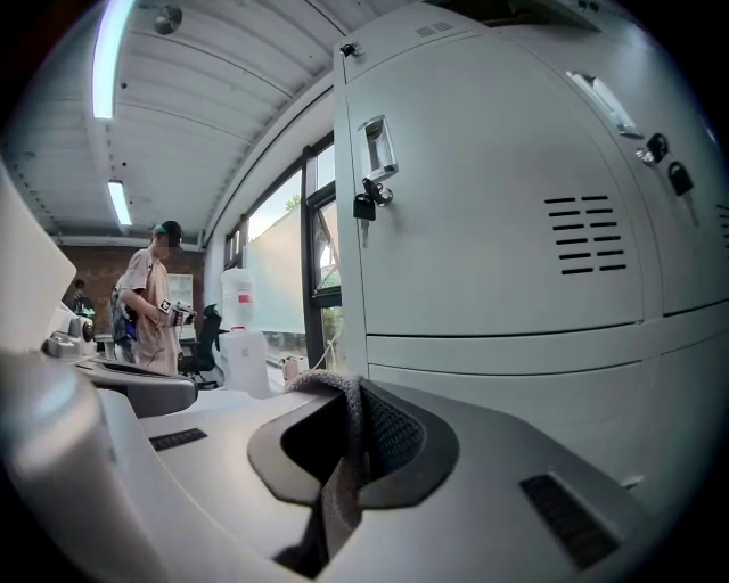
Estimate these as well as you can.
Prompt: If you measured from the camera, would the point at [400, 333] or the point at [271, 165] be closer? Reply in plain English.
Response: Of the point at [400, 333] and the point at [271, 165], the shallower in depth is the point at [400, 333].

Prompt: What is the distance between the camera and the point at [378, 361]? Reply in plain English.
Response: In this image, the depth of the point at [378, 361] is roughly 0.16 m.

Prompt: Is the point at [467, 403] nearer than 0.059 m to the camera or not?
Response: no

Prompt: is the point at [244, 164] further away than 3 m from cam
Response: no

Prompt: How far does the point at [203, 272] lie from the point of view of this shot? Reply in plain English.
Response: The depth of the point at [203, 272] is 2.81 m.

